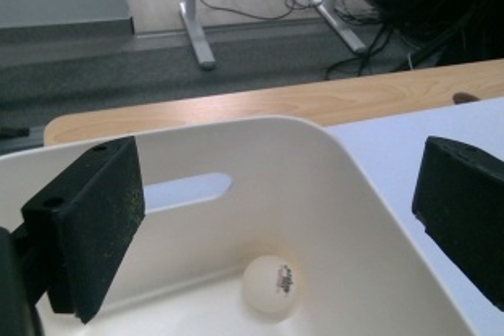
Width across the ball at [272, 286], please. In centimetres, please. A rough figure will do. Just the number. 4
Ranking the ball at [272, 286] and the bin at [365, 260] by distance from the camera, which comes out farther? ball
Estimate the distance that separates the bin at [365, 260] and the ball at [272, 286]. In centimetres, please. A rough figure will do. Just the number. 11
